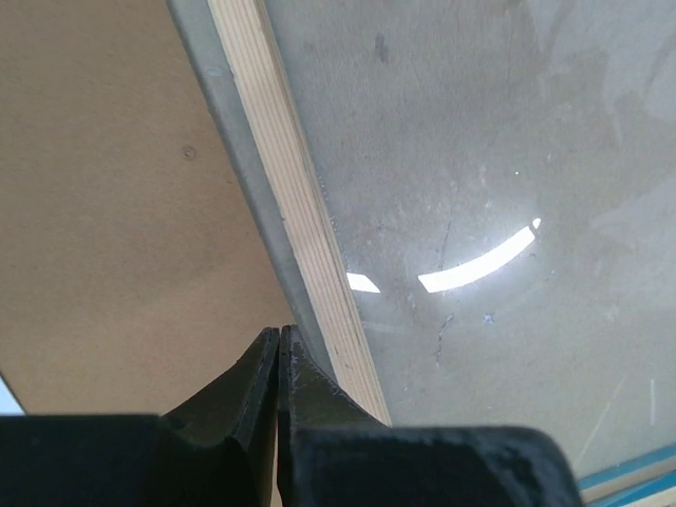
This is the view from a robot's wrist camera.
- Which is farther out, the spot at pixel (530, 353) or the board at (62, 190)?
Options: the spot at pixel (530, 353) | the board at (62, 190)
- the spot at pixel (530, 353)
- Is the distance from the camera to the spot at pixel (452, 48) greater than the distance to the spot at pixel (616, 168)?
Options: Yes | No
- No
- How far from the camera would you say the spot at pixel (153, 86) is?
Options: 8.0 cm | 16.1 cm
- 16.1 cm
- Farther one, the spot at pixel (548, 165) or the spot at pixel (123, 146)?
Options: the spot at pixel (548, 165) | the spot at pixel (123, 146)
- the spot at pixel (548, 165)
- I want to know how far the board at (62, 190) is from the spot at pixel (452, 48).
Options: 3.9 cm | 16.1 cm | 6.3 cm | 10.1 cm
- 16.1 cm
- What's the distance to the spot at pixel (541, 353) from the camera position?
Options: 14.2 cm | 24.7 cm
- 24.7 cm
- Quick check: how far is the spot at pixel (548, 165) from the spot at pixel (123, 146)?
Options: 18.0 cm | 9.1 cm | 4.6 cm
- 18.0 cm
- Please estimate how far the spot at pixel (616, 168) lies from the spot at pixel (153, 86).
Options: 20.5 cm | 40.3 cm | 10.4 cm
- 20.5 cm
